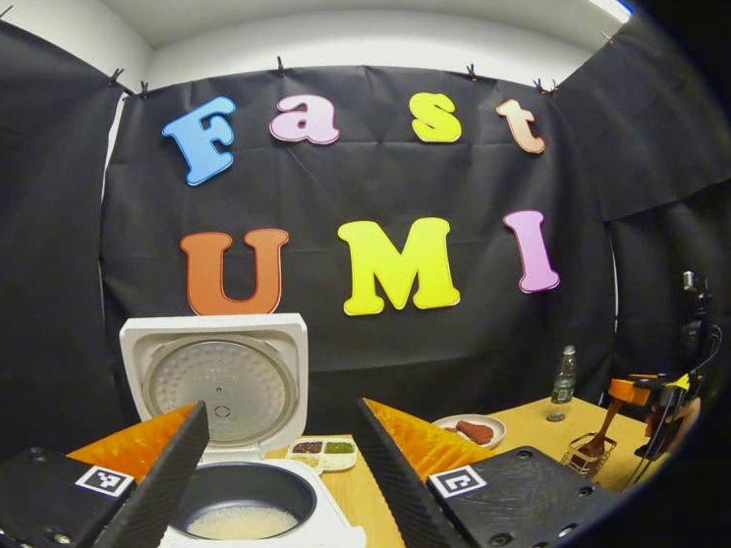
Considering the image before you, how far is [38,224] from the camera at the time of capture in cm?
44.8

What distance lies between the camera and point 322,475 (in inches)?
20.21

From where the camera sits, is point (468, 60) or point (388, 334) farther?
point (468, 60)

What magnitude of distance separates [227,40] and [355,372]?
2070 millimetres

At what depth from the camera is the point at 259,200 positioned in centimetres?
85.9

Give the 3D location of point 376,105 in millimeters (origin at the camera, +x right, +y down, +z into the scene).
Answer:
(71, -659, 948)

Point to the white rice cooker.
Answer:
(246,519)

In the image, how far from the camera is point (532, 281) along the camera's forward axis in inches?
35.92

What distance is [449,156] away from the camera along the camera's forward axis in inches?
37.90

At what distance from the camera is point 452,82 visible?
1004 mm

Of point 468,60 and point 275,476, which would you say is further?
point 468,60

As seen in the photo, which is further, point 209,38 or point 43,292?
point 209,38

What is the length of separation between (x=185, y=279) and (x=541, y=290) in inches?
43.65

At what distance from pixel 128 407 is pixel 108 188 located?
2.624 ft

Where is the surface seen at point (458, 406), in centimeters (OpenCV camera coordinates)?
(30.8, 45.6, 86.5)

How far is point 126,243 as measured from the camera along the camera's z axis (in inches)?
28.27

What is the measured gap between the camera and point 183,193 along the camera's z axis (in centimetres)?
80.5

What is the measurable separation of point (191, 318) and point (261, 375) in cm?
11.6
